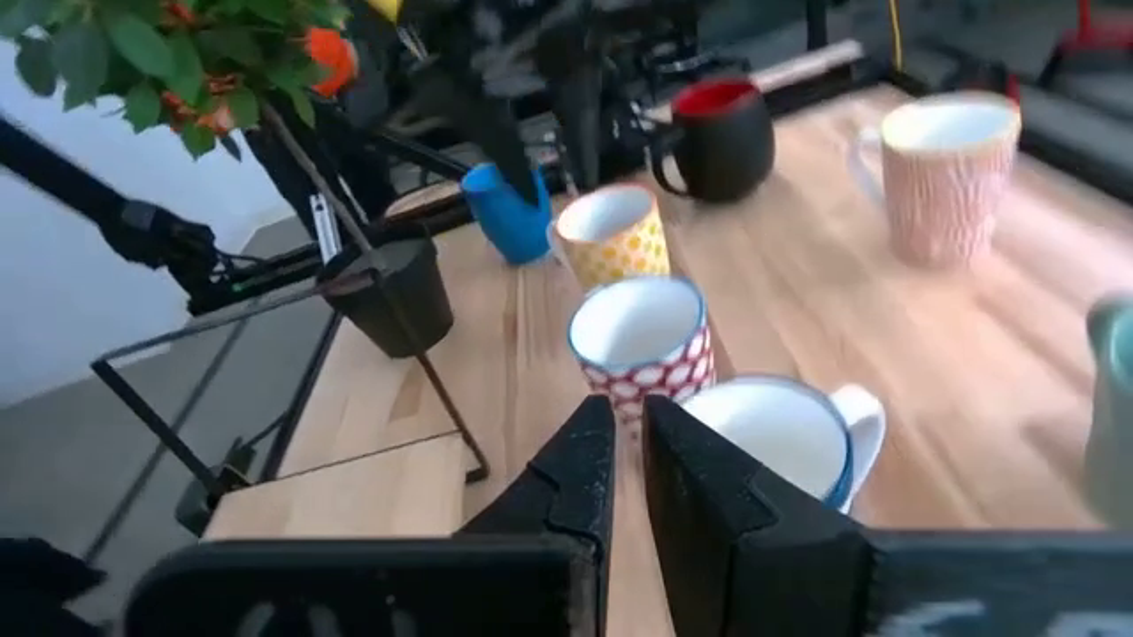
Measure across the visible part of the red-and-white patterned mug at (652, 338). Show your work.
Real span ≈ 7.8 cm
Edge pixels: (585, 372), (705, 312)
Span in the image = √((705 - 585)² + (372 - 312)²) = 134 px
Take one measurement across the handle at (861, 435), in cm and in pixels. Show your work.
Real span ≈ 4.6 cm
Edge pixels: (854, 386), (868, 475)
Span in the image = √((868 - 854)² + (475 - 386)²) = 90 px
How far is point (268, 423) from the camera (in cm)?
55.2
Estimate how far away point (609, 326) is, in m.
0.383
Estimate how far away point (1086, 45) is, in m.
2.187
